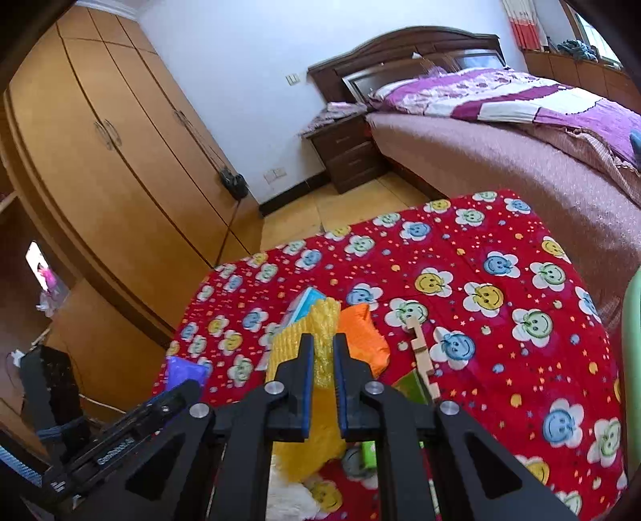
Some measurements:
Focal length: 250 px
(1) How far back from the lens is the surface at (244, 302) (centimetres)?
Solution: I'd estimate 34.4 centimetres.
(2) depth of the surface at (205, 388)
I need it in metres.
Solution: Maybe 0.259 metres.
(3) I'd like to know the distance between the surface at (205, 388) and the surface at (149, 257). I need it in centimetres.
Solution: Estimated: 60.0 centimetres.
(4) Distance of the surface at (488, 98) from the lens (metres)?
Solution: Estimated at 0.733 metres.
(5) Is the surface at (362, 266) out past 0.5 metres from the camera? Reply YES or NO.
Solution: NO
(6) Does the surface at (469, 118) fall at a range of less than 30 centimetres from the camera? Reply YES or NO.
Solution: NO
